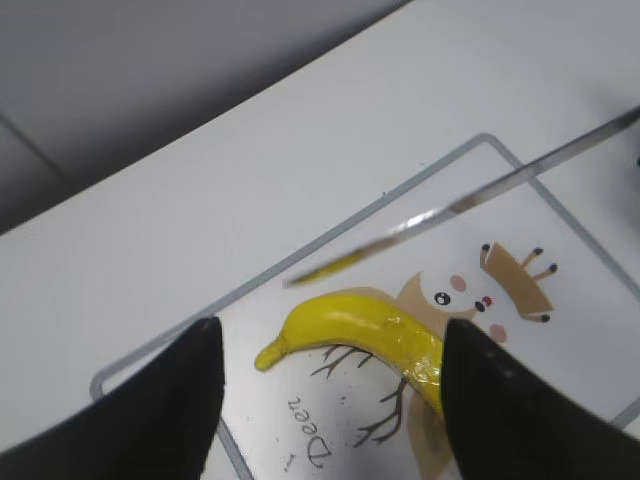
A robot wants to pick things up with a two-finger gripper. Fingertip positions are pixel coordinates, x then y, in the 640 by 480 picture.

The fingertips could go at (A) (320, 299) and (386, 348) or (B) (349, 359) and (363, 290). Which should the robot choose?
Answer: B

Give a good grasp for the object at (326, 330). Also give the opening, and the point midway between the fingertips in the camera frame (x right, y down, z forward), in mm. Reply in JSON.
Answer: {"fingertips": [[344, 364], [360, 284]], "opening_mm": 56, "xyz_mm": [21, 68, 342]}

